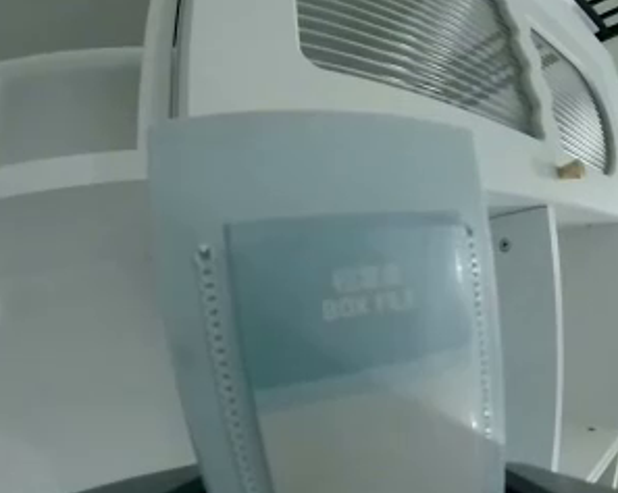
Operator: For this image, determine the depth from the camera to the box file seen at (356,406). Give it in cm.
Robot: 6.9cm
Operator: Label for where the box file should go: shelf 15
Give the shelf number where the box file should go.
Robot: 15
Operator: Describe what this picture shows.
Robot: A translucent blue-grey box file is held up in front of white shelving and a white cabinet with ribbed, see-through panels.
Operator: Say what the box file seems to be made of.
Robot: translucent plastic
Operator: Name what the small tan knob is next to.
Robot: the ribbed cabinet panels
